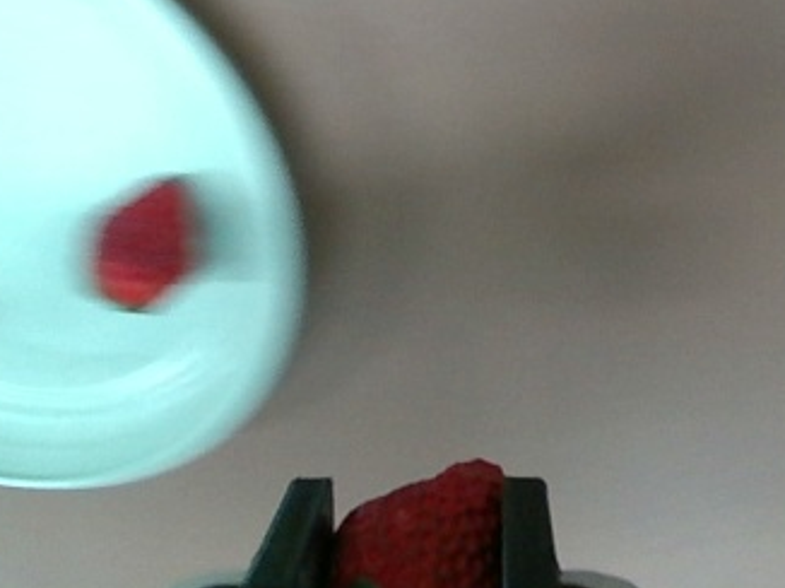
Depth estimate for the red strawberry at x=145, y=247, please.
approximately 0.259 metres
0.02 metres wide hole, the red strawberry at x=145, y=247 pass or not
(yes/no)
no
